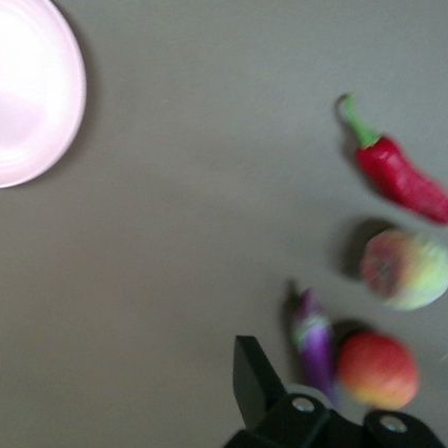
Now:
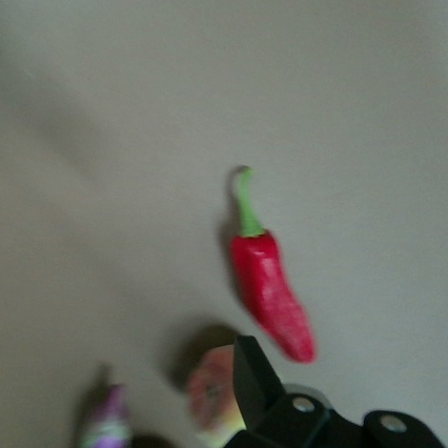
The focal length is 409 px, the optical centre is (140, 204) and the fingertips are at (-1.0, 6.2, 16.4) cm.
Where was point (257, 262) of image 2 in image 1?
[384, 163]
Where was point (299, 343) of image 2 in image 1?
[442, 209]
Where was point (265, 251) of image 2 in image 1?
[387, 151]
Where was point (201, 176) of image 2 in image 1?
[313, 116]
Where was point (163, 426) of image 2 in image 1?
[353, 308]
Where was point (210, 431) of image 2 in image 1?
[394, 296]
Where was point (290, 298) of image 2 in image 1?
[420, 178]
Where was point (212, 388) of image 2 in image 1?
[382, 267]
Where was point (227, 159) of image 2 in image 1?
[329, 94]
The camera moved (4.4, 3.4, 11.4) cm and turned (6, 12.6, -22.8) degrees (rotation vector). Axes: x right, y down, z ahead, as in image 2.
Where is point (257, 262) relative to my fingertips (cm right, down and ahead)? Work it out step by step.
In image 1: (384, 163)
Lens distortion: small, but the shift is too small to rely on once the turn is undone
Estimated depth ≈ 30.7 cm
Right of the camera = (x - centre x) * depth / focal length = (257 - 140) * 30.7 / 409 = 8.8 cm
Down from the camera = (y - centre y) * depth / focal length = (262 - 204) * 30.7 / 409 = 4.4 cm
From the fingertips = (right, down, depth) - fingertips = (8.8, 4.4, 30.7) - (-1.0, 6.2, 16.4) = (9.8, -1.8, 14.3) cm
Is that point where the fingertips would close? no
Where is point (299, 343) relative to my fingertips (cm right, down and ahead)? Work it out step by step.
In image 1: (442, 209)
Lens distortion: small
With the camera's turn undone = (442, 209) rotated by (-6, -12.6, 22.8) degrees = (297, 337)
Parallax in y = 337 - 343 = -6 px, too small to triangulate
Estimated depth ≈ 33.7 cm
Right of the camera ≈ 13.2 cm
Down from the camera ≈ 11.6 cm
From the fingertips = (right, down, depth) - fingertips = (13.2, 11.6, 33.7) - (-1.0, 6.2, 16.4) = (14.2, 5.4, 17.3) cm
Is that point where the fingertips would close? no
